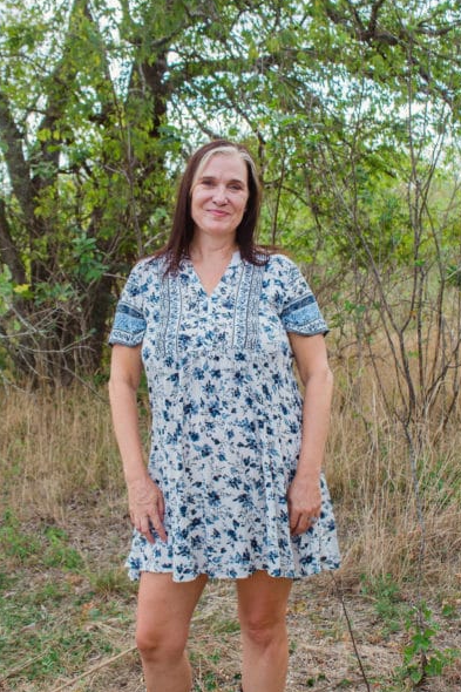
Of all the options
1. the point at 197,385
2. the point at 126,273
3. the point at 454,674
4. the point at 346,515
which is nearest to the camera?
the point at 197,385

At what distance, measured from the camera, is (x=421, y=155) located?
473cm

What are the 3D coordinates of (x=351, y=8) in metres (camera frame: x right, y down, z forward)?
(0.74, -2.06, 4.89)

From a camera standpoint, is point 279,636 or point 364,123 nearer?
point 279,636

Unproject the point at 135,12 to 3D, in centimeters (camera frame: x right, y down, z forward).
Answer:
(-59, -207, 494)

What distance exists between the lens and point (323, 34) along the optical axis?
4.56 meters

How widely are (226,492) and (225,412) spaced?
213 mm

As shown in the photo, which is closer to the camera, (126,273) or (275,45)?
(275,45)

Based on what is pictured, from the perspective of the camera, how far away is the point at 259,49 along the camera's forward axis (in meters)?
4.87

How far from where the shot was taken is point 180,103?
561 cm

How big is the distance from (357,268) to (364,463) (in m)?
1.39

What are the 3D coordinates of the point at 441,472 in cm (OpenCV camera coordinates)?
(107, 64, 406)

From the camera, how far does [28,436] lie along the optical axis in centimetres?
544

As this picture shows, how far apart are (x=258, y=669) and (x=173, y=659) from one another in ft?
0.89

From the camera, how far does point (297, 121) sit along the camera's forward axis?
4.46 m

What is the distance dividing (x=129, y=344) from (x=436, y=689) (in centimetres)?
170

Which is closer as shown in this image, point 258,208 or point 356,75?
point 258,208

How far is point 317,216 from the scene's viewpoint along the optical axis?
5.25 meters

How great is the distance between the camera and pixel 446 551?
3.71 m

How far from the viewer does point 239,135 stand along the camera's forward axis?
5109mm

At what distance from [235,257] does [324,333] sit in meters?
0.34

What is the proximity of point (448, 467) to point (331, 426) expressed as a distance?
803mm

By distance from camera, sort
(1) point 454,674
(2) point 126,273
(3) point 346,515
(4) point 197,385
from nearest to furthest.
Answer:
(4) point 197,385, (1) point 454,674, (3) point 346,515, (2) point 126,273
